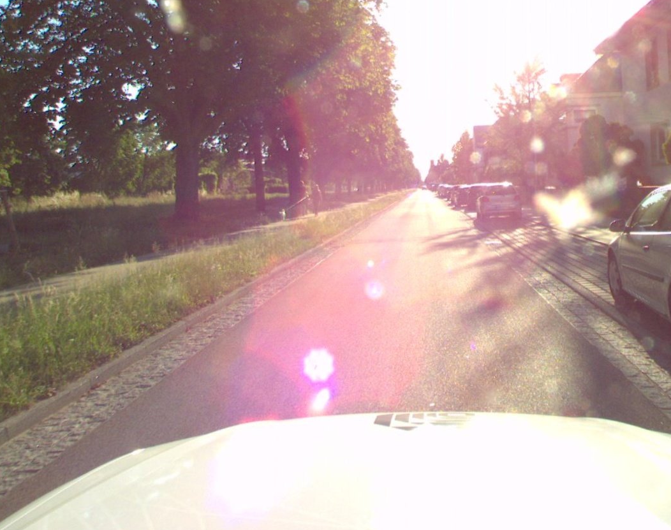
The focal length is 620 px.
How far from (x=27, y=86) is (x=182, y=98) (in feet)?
18.6

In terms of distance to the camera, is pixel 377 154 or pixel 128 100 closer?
pixel 128 100

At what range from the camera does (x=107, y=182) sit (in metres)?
64.6

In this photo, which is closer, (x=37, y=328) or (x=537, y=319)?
(x=37, y=328)

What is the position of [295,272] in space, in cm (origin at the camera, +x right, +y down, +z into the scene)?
(-65, 9, 1176)

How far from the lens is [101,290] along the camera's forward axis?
7.79 meters

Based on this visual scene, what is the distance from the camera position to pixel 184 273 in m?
9.92

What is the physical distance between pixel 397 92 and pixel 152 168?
42.3 meters

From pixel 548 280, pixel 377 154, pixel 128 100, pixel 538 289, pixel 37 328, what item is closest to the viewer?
pixel 37 328

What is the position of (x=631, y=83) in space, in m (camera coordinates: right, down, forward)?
(13.40, -7.97, 25.56)

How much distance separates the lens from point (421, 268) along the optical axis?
434 inches

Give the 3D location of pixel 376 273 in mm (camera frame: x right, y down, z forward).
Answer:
(747, 132, 10607)

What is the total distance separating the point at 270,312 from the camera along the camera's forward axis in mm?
7757

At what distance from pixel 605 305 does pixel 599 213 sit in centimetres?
1663

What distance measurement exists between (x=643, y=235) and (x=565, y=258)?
5.75 meters

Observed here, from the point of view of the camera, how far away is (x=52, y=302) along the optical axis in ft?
22.9

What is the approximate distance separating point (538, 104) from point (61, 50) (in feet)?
92.0

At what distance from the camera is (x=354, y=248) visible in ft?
52.4

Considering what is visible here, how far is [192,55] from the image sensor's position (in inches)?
721

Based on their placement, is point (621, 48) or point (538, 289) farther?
point (621, 48)

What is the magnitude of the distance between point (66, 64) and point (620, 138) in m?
21.1

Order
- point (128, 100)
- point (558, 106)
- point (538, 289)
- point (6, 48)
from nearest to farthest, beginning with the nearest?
point (538, 289), point (6, 48), point (128, 100), point (558, 106)

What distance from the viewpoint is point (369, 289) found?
29.5ft
